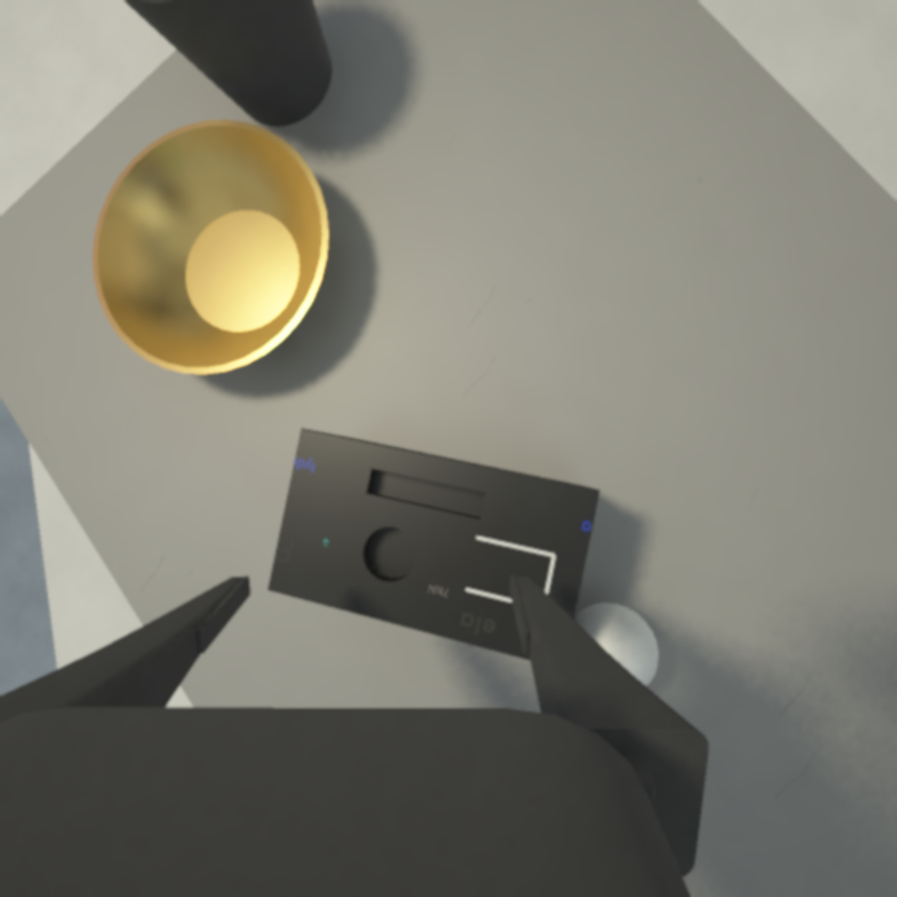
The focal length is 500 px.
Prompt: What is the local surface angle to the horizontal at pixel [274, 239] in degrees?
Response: 0

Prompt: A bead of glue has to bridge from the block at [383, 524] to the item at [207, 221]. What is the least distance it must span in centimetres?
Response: 5.0

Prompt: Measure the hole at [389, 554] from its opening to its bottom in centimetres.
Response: 0.8

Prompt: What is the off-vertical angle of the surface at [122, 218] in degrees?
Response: 28

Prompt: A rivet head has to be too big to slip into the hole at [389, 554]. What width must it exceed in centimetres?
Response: 2.2

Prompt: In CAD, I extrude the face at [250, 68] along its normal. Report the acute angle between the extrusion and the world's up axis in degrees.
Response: 82

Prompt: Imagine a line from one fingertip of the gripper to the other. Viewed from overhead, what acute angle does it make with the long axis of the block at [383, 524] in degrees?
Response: 12

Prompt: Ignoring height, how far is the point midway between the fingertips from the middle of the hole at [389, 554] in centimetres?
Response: 0.9

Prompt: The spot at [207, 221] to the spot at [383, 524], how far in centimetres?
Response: 21.2

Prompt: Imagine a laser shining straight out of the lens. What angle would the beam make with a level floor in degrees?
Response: 80

